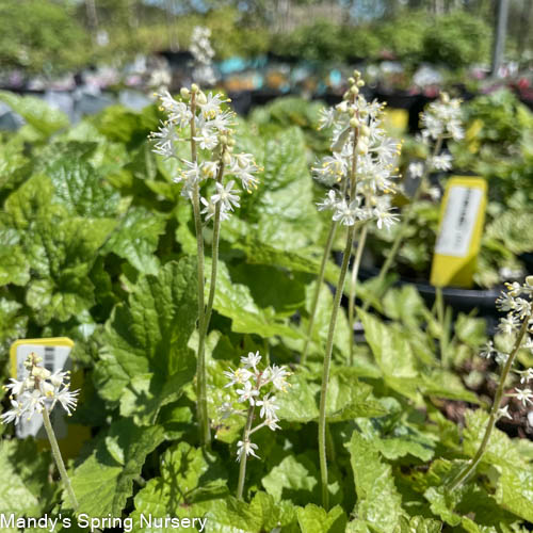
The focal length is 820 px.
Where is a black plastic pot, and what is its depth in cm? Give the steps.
Pixel: (449, 294)
Edges: (359, 273), (495, 305)
Apparent span = √((495 − 359)² + (305 − 273)²) = 140 px
True span ≈ 12.6 cm
Depth = focal length × true span / apparent span = 820 × 12.6 / 140 = 73.8 cm
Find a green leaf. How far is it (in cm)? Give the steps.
Pixel: (149, 343)
Edges: (126, 414), (183, 258)
Apparent span = √((183 − 126)² + (414 − 258)²) = 166 px
True span ≈ 9.9 cm
Depth = focal length × true span / apparent span = 820 × 9.9 / 166 = 48.9 cm
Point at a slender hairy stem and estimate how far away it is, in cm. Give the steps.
Pixel: (200, 296)
Edges: (194, 95), (204, 443)
Apparent span = √((204 − 194)² + (443 − 95)²) = 348 px
True span ≈ 19.1 cm
Depth = focal length × true span / apparent span = 820 × 19.1 / 348 = 45.0 cm
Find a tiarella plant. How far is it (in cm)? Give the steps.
Pixel: (351, 208)
Edges: (325, 505), (357, 74)
Apparent span = √((357 − 325)² + (505 − 74)²) = 432 px
True span ≈ 20.9 cm
Depth = focal length × true span / apparent span = 820 × 20.9 / 432 = 39.7 cm
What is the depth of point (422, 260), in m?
0.813
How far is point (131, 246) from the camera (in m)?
0.536
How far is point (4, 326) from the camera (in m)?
0.520
